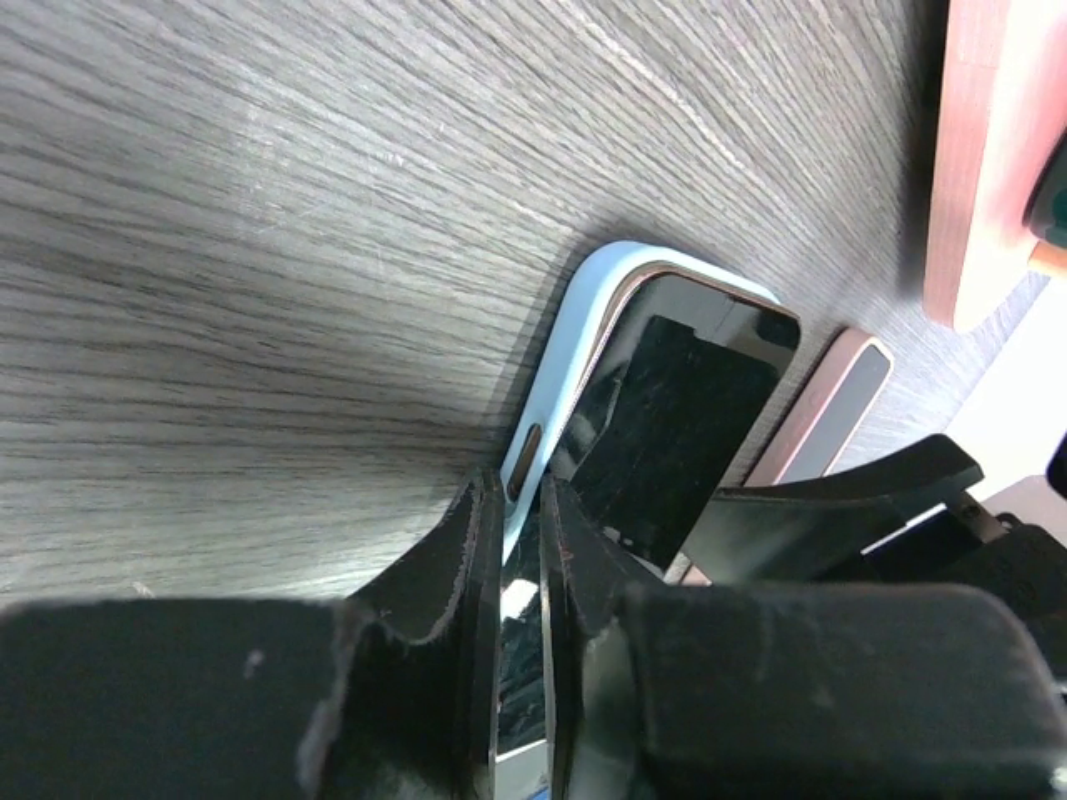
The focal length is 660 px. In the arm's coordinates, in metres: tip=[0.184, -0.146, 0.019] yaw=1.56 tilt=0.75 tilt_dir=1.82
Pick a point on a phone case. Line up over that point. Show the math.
Phone case: pixel (602, 274)
Spot straight below the gripper: (493, 461)
Error right in the image ≈ 0.023 m
Error up in the image ≈ 0.045 m
Image right, in the arm's axes = (cos(yaw), sin(yaw)) = (cos(1.56), sin(1.56)) = (0.011, 1.000)
Image up, in the arm's axes = (-sin(yaw), cos(yaw)) = (-1.000, 0.011)
Move = error right × image right + error up × image up = 0.023 × (0.011, 1.000) + 0.045 × (-1.000, 0.011) = (-0.045, 0.023) m
Goal = tip + move = (0.184, -0.146) + (-0.045, 0.023) = (0.139, -0.123) m
Length of the move = √((-0.045)² + 0.023²) = 0.051 m
Lined up to begin with (within 0.02 m)? 0.051 ≥ 0.02, so no
